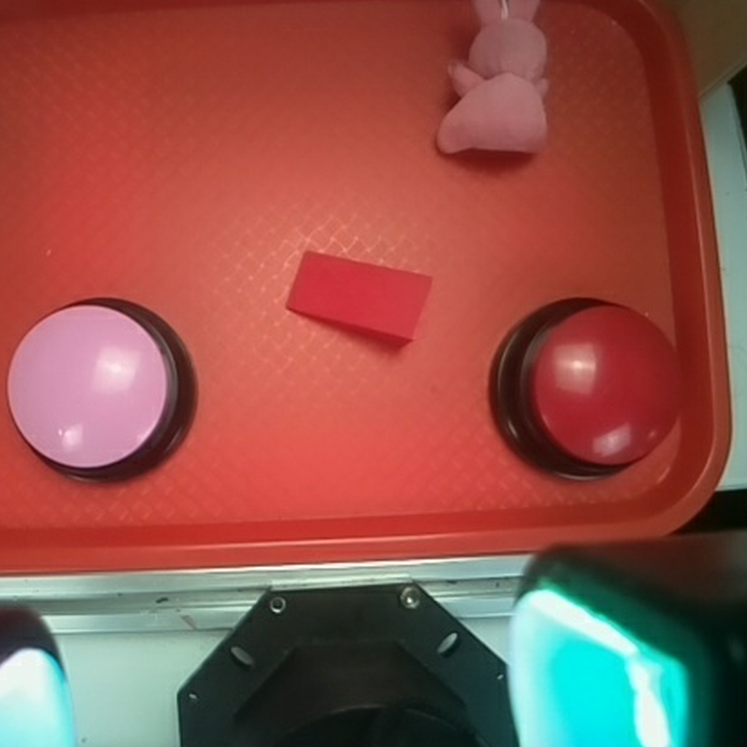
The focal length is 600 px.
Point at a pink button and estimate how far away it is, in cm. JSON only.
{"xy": [91, 376], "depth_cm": 25.4}
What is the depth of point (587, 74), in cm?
29.8
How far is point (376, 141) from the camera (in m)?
0.293
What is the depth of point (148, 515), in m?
0.287
